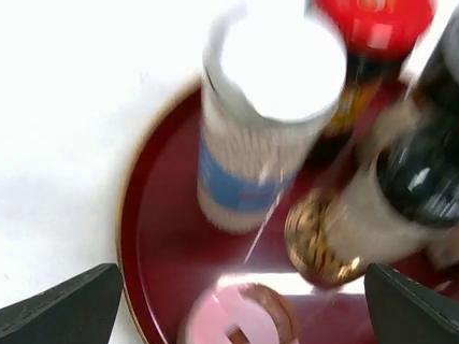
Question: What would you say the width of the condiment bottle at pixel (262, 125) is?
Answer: The estimated width of the condiment bottle at pixel (262, 125) is 59 millimetres.

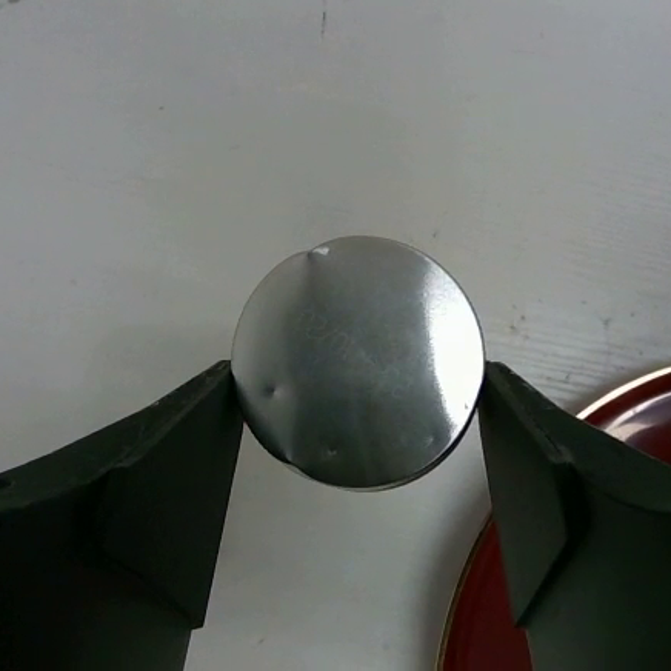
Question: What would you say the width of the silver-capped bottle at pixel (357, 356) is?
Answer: The estimated width of the silver-capped bottle at pixel (357, 356) is 56 millimetres.

